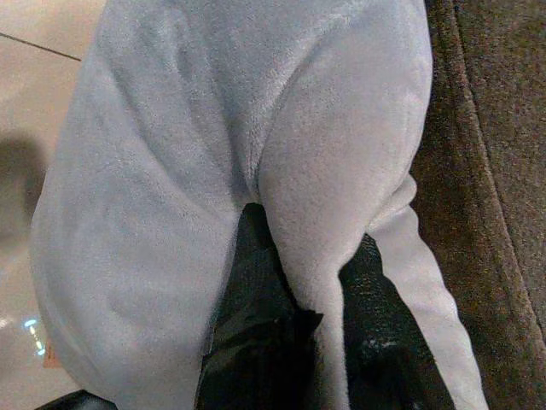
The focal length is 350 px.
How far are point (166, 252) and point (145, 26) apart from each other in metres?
0.067

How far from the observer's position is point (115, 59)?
4.23 inches

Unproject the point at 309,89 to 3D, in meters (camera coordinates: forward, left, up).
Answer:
(0.072, -0.008, 0.023)

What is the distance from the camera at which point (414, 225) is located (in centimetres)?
11.0

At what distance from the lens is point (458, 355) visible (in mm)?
104

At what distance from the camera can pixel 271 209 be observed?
2.67 inches

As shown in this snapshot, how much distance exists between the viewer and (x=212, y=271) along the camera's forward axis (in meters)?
0.099

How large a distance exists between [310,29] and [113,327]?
99 mm

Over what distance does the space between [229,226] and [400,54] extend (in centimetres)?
6.1

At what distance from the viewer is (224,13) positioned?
0.087 meters

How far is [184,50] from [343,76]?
4.8cm

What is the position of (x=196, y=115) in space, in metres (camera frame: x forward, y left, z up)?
(0.096, 0.021, 0.024)

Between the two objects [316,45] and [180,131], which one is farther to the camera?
[180,131]

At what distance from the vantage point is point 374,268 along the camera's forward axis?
61 mm

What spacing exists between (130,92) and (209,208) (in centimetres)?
4.4

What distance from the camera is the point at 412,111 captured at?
0.230 feet

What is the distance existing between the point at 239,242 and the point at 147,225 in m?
0.042

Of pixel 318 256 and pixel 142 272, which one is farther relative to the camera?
pixel 142 272

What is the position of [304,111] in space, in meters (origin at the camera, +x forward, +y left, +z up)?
(0.071, -0.007, 0.018)

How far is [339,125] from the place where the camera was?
6.7 centimetres

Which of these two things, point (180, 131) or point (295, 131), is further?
point (180, 131)
